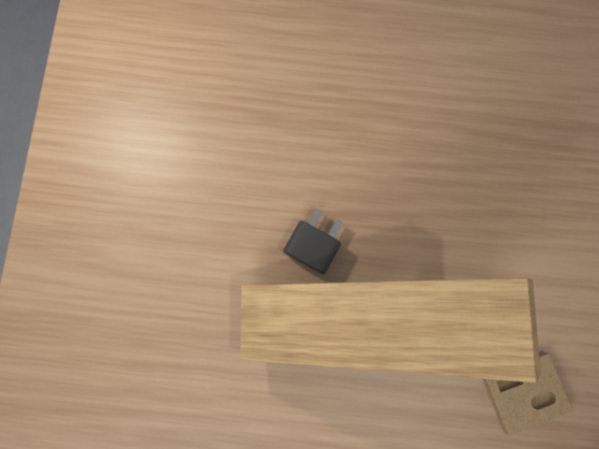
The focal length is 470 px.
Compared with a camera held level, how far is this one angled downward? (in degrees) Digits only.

81

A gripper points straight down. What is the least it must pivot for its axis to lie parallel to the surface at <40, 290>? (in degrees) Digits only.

90

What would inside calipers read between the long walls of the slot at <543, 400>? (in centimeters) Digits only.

1

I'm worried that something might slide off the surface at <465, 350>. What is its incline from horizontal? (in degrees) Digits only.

31

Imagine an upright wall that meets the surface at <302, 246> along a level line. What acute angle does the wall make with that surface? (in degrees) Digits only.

90

